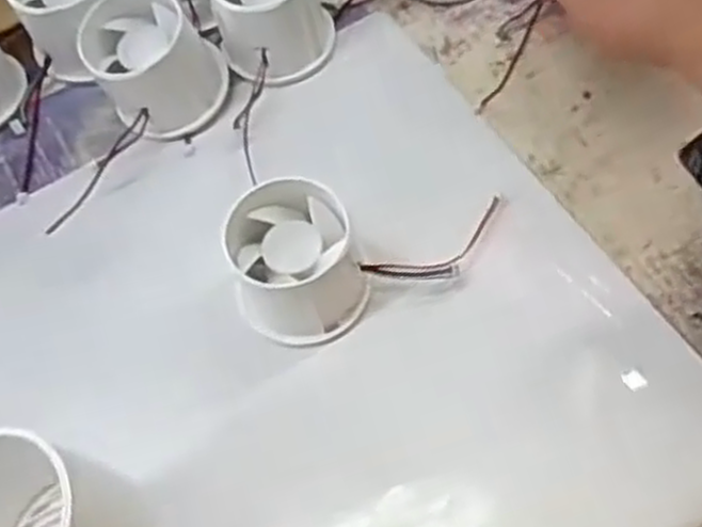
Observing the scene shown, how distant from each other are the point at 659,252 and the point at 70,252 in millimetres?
260

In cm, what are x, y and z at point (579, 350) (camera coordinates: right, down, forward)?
(9.9, 3.8, 36.4)

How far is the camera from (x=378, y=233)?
1.262ft

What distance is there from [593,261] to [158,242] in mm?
196

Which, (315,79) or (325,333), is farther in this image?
(315,79)

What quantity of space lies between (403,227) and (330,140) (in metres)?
0.062

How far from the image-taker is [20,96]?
44.6 cm

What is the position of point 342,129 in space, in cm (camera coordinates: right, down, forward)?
(-0.4, -6.6, 41.6)

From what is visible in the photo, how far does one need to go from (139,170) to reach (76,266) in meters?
0.061

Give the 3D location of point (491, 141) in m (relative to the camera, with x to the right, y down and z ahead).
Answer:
(0.068, -0.059, 0.405)

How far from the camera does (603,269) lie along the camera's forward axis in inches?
14.63

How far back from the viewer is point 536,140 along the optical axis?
1.326 feet

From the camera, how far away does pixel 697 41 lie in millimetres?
323

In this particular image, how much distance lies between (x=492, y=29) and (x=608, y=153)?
0.096m

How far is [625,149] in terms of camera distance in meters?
0.396

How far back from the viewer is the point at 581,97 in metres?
0.413

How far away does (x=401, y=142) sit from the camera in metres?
0.410

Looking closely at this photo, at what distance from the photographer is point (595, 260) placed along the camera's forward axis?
1.224ft

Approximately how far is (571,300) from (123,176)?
0.710ft

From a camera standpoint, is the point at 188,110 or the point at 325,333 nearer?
the point at 325,333
